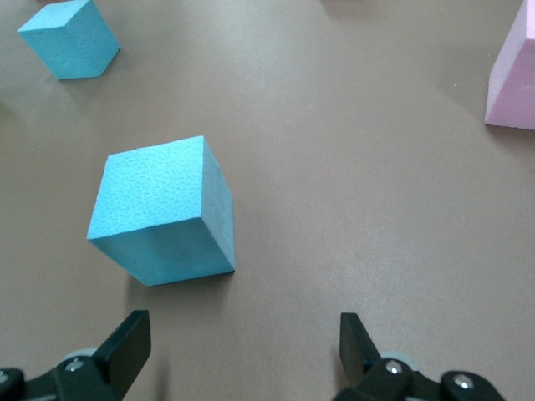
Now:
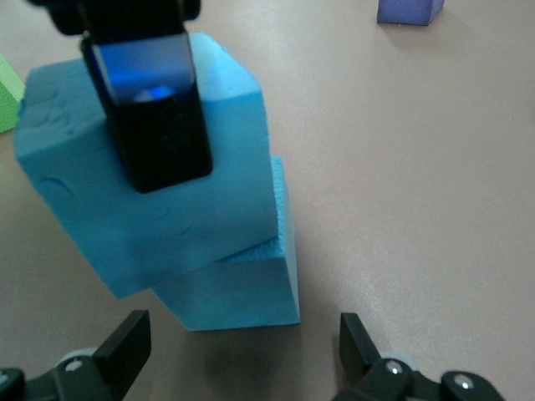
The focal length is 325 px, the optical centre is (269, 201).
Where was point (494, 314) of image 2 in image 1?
[386, 247]
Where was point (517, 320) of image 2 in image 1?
[401, 249]
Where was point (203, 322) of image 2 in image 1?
[156, 276]
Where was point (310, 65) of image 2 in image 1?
[250, 40]
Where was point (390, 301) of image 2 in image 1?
[308, 245]
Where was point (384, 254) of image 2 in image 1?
[305, 208]
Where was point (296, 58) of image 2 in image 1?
[237, 34]
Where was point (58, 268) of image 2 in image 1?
[34, 248]
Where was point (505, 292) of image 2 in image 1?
[396, 229]
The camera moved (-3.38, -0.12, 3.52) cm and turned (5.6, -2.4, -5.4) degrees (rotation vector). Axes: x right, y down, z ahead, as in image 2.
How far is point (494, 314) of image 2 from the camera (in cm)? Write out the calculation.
Match in image 1: (386, 247)
Lens distortion: small
Corrected for the turn = (386, 247) rotated by (-5.6, 2.4, 5.4) degrees = (398, 293)
Shift in x = 398 - 494 = -96 px
Pixels from centre = 398 - 269 = 129 px
Depth = (focal length · move right - pixels from centre · move ahead) / shift = (325 · (-3.38) - 129 · 3.52) / (-96) = (-1098.5 - 454.08) / (-96) = -1552.58 / (-96) = 16.2 cm
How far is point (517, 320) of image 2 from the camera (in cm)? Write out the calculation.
Match in image 1: (401, 249)
Lens distortion: small
Corrected for the turn = (401, 249) rotated by (-5.6, 2.4, 5.4) degrees = (413, 297)
Shift in x = 413 - 517 = -104 px
Pixels from centre = 413 - 269 = 144 px
Depth = (focal length · move right - pixels from centre · move ahead) / shift = (325 · (-3.38) - 144 · 3.52) / (-104) = (-1098.5 - 506.88) / (-104) = -1605.38 / (-104) = 15.4 cm
